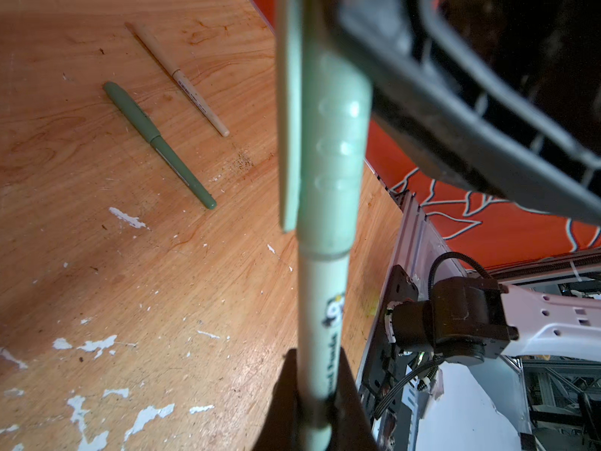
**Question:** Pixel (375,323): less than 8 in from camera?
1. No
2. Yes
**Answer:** 1.

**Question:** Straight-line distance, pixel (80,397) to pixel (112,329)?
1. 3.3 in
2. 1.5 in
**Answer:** 2.

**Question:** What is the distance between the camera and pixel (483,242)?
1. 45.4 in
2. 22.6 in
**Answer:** 2.

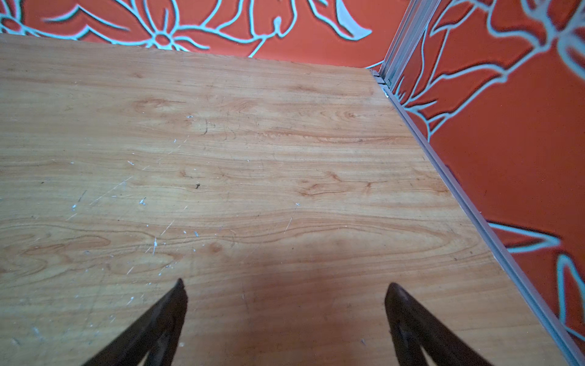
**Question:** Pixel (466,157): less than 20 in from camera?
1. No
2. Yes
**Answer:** 2.

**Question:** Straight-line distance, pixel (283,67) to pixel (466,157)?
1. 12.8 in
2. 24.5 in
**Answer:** 1.

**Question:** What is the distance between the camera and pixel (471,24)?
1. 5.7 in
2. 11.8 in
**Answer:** 2.

